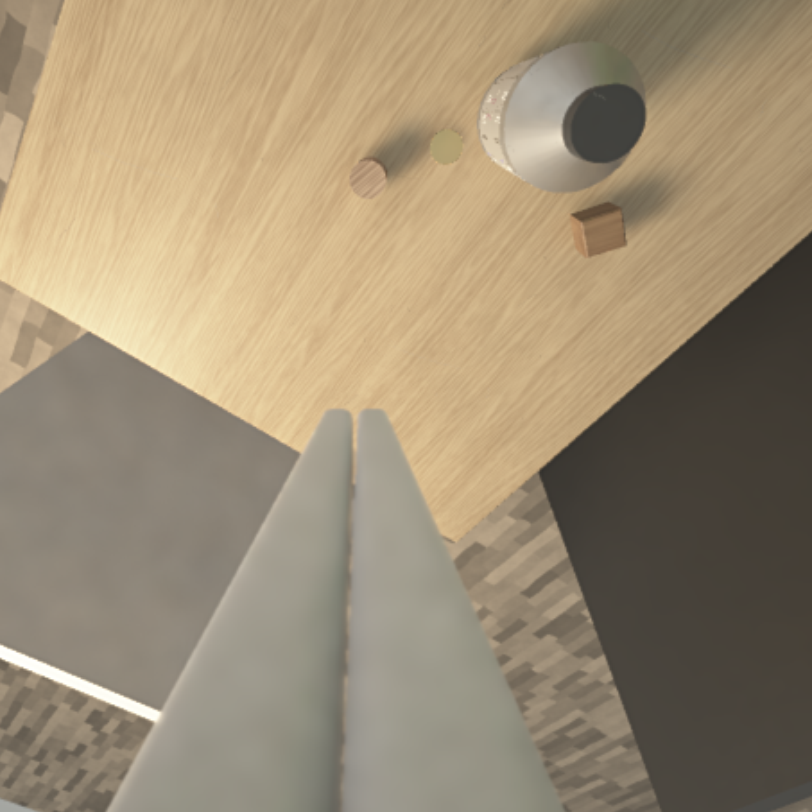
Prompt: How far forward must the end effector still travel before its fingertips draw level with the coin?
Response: Around 29.3 centimetres

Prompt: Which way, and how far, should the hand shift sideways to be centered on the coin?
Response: Right 5.9 centimetres

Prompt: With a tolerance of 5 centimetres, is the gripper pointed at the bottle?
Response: No

